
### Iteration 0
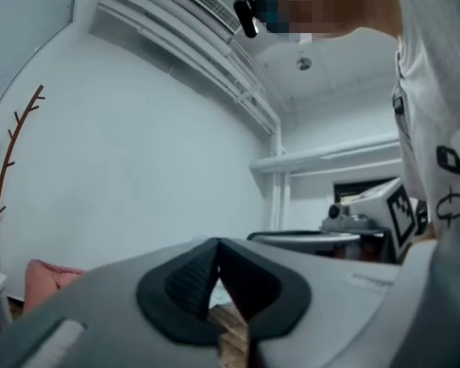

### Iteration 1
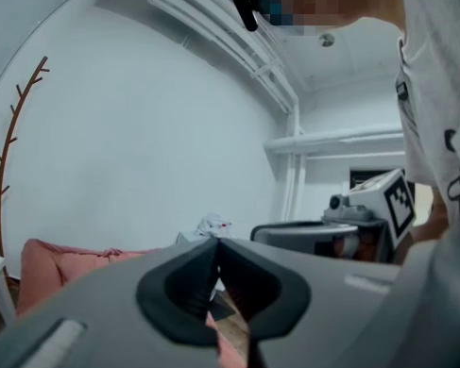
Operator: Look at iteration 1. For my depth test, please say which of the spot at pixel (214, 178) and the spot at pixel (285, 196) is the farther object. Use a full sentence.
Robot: Of the spot at pixel (214, 178) and the spot at pixel (285, 196), the camera is farther from the spot at pixel (285, 196).
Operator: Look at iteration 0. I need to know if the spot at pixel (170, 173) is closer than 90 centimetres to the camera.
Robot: no
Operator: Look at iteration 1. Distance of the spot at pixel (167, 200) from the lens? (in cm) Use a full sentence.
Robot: Along the camera's viewing axis, the spot at pixel (167, 200) is 116 centimetres out.
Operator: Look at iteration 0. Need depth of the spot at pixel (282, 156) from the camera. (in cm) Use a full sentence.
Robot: Relative to the camera, the spot at pixel (282, 156) sits at a depth of 188 centimetres.
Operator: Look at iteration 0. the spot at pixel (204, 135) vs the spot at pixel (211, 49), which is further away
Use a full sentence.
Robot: Between the spot at pixel (204, 135) and the spot at pixel (211, 49), the object deeper in the scene is the spot at pixel (204, 135).
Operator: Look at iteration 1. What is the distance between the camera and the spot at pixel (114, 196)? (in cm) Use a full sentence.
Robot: The spot at pixel (114, 196) has a depth from the camera of 85 centimetres.
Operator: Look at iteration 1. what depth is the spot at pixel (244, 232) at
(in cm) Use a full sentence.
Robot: The depth of the spot at pixel (244, 232) is 191 centimetres.
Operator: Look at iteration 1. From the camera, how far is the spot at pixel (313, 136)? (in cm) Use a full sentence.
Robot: The camera sees the spot at pixel (313, 136) at a depth of 159 centimetres.
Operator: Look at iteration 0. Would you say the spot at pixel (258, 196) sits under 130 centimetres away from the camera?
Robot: no
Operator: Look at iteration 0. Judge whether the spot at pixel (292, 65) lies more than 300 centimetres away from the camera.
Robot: no
